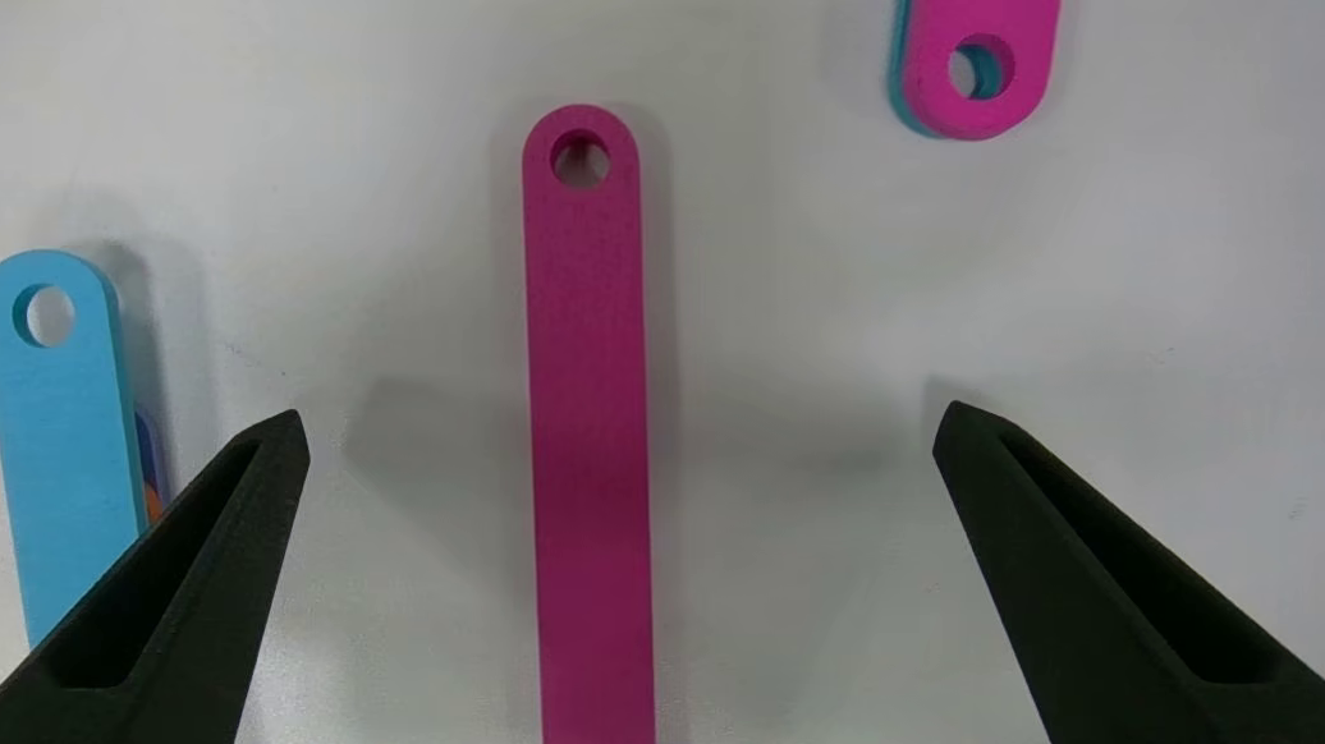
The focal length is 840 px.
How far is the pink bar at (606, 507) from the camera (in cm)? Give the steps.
Actual size ≈ 1.8 cm
Opposite edges: (533, 509), (648, 506)
Size in the image = √((648 − 533)² + (509 − 506)²) = 115 px
Distance from the camera = focal length × actual size / size in the image = 840 × 1.8 / 115 = 13.1 cm
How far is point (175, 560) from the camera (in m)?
0.096
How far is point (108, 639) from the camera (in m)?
0.086
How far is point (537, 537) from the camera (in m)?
0.128
